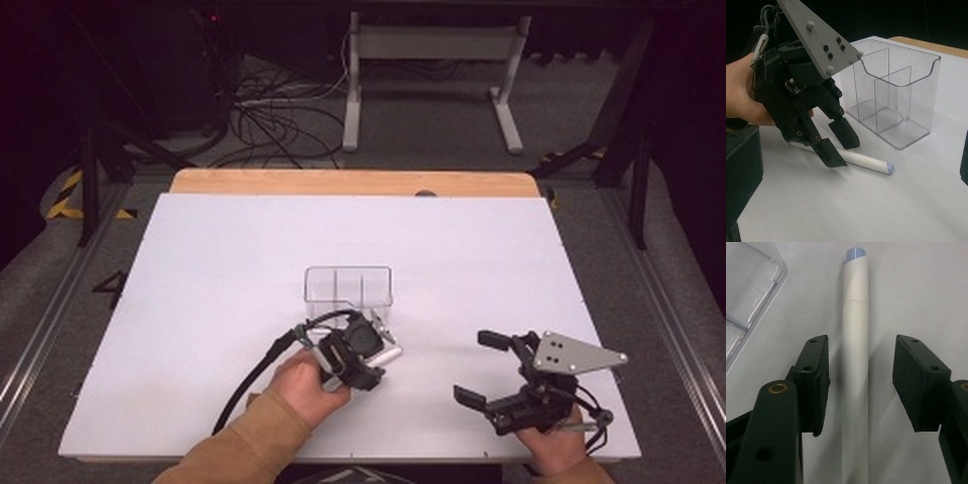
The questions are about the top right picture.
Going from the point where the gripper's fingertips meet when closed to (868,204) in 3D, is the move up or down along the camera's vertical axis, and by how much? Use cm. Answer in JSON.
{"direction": "down", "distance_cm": 7.4}

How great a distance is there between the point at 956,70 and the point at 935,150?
0.257 metres

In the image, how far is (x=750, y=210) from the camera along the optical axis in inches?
8.47

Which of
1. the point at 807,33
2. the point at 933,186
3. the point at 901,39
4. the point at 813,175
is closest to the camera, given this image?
the point at 807,33

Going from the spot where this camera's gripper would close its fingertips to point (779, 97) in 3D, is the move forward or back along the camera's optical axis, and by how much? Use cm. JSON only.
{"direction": "forward", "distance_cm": 8.8}

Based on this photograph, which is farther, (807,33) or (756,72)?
(756,72)

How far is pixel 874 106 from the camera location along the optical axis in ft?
0.895

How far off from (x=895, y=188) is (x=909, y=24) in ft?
5.122

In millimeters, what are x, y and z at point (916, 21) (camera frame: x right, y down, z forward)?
(511, -726, 1617)

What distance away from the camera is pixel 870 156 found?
10.53 inches

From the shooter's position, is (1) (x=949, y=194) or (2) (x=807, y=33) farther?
(1) (x=949, y=194)

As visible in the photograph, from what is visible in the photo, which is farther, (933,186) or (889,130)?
(889,130)

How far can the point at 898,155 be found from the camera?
265 millimetres

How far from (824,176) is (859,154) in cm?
4.7

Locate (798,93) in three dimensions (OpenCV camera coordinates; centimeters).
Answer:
(-4.9, -2.8, 21.8)

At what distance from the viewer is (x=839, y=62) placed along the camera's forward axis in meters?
0.197

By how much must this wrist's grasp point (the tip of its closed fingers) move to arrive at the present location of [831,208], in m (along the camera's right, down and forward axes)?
(-0.019, 0.078, 0.099)

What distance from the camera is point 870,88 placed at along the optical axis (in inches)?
10.38

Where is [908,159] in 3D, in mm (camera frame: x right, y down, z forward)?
(71, 45, 258)

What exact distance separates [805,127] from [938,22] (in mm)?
1890

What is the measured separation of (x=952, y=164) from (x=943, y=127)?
0.232 ft

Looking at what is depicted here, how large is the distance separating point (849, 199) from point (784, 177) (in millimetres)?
82

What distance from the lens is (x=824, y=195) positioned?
8.85 inches

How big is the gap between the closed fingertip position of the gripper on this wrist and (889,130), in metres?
0.162

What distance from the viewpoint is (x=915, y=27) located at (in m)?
1.624

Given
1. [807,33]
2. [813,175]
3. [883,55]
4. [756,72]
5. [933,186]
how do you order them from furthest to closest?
[883,55] → [813,175] → [933,186] → [756,72] → [807,33]

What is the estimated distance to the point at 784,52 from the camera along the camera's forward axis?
18.3 cm
